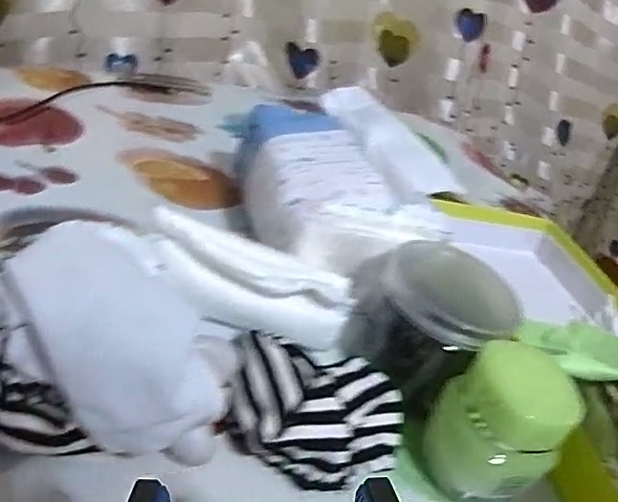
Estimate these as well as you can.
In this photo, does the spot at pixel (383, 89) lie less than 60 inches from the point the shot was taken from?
yes

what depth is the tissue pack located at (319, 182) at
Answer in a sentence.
In camera coordinates, the tissue pack located at (319, 182) has a depth of 12.0 inches.

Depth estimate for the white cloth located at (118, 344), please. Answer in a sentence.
The estimated depth of the white cloth located at (118, 344) from the camera is 7.0 inches.

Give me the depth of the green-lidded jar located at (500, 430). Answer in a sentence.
From the viewpoint of this photo, the green-lidded jar located at (500, 430) is 8.4 inches away.

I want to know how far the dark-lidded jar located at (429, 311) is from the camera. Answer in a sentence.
From where the picture was taken, the dark-lidded jar located at (429, 311) is about 9.8 inches away.

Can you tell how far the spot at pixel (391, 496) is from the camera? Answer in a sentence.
In camera coordinates, the spot at pixel (391, 496) has a depth of 4.2 inches.

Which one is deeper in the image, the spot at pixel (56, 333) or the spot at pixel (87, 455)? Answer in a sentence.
Between the spot at pixel (87, 455) and the spot at pixel (56, 333), the greater distance from the camera belongs to the spot at pixel (87, 455).

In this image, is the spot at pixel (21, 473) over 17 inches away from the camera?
no

